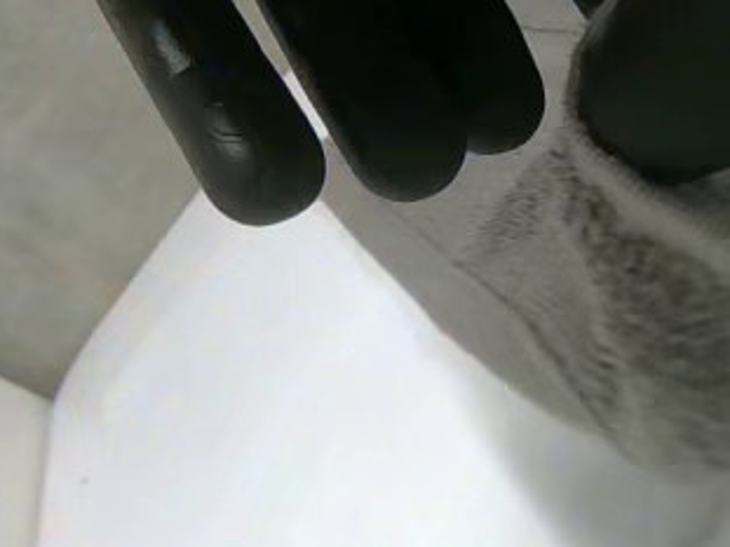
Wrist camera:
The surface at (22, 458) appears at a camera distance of 24.5 inches.
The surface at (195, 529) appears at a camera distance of 15.0 inches.
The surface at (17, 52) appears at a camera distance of 25.6 inches.
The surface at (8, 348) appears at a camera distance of 28.0 inches.
